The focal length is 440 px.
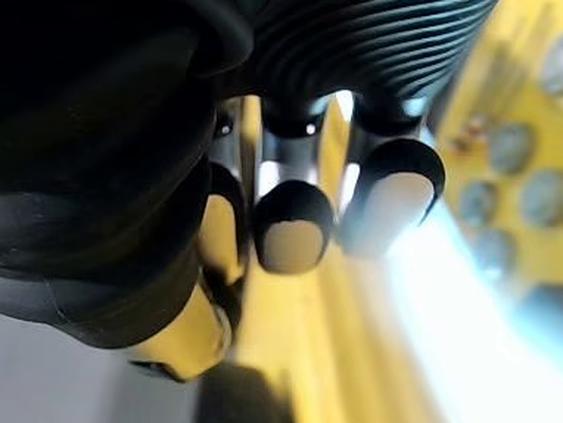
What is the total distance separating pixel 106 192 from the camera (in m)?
0.062

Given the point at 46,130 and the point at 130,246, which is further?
the point at 130,246

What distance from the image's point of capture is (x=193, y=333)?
0.373 ft

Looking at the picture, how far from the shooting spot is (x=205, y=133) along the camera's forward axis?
7.7 centimetres

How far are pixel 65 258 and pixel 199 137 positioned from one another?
0.029 metres

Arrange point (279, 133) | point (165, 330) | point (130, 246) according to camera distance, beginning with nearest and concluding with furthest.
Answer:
1. point (130, 246)
2. point (165, 330)
3. point (279, 133)

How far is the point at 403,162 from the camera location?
0.127 metres

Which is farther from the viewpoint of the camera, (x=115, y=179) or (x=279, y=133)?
(x=279, y=133)

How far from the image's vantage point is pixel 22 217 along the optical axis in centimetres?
5.7

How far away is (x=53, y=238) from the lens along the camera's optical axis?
0.060m

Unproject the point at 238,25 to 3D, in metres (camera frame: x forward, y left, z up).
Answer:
(0.069, 0.007, 0.027)

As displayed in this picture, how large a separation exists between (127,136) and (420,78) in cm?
6.7

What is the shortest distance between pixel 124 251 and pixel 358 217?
3.19 inches

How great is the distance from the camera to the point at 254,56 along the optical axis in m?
0.091

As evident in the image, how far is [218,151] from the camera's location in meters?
0.130

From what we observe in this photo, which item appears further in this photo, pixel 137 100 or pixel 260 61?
pixel 260 61

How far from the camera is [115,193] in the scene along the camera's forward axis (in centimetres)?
6.2

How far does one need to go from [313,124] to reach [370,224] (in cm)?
3.5

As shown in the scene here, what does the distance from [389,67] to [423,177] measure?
4.0cm

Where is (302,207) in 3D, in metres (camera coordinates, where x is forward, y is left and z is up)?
(0.132, -0.006, 0.001)

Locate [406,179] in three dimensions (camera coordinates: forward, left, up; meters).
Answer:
(0.127, -0.033, 0.008)

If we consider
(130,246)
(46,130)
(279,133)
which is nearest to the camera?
(46,130)
